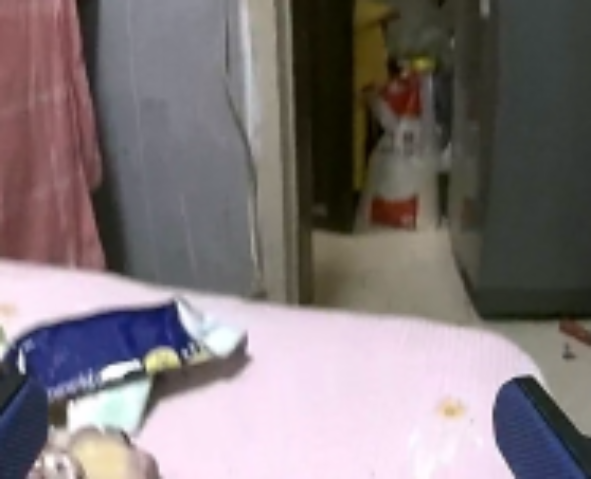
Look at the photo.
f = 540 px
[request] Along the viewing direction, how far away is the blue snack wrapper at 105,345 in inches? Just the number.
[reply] 9.6
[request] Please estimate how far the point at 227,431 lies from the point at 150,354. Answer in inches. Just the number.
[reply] 2.1
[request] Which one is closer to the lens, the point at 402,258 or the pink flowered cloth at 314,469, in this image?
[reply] pink flowered cloth at 314,469
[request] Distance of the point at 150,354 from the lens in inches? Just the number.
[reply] 9.6
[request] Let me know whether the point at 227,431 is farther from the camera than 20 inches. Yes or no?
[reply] No.
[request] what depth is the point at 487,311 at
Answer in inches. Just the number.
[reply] 45.7
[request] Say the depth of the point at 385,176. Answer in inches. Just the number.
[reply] 62.9
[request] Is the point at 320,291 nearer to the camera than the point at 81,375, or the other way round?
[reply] point at 81,375
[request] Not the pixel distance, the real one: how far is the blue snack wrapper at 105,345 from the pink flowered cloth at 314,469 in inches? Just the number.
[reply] 4.6
